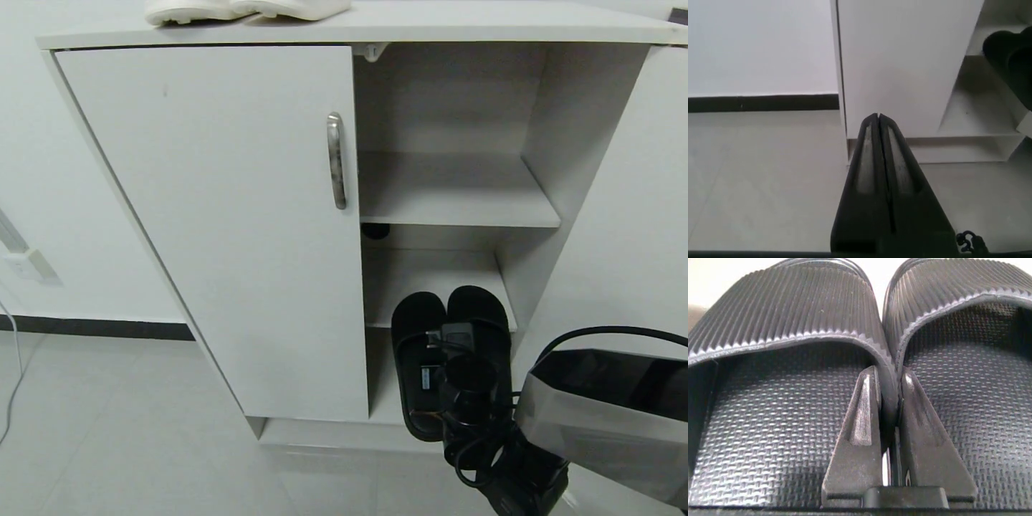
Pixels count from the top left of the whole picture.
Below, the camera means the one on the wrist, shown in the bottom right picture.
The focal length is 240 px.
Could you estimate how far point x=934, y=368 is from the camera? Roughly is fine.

Maybe 0.15 m.

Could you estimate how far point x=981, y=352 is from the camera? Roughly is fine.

Maybe 0.16 m.

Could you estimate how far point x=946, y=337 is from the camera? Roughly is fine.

Maybe 0.16 m.

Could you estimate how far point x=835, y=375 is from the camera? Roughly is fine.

Maybe 0.14 m.

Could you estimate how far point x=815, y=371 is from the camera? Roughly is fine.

Maybe 0.14 m.

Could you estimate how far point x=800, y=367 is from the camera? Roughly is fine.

Maybe 0.14 m.

